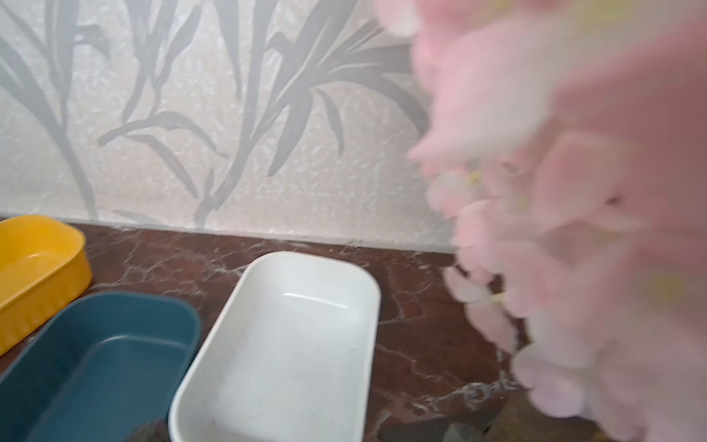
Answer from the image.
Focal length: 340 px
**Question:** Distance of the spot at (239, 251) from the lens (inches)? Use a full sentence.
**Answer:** From the lens, the spot at (239, 251) is about 20.5 inches away.

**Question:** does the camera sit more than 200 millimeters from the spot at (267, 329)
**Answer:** Yes

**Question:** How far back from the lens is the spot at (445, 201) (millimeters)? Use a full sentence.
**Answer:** The distance from the camera to the spot at (445, 201) is 171 millimeters.

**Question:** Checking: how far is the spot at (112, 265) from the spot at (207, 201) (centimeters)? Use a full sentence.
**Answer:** Taking depth into account, the spot at (112, 265) and the spot at (207, 201) are 17.6 centimeters apart.

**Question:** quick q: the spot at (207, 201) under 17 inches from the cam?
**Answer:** No

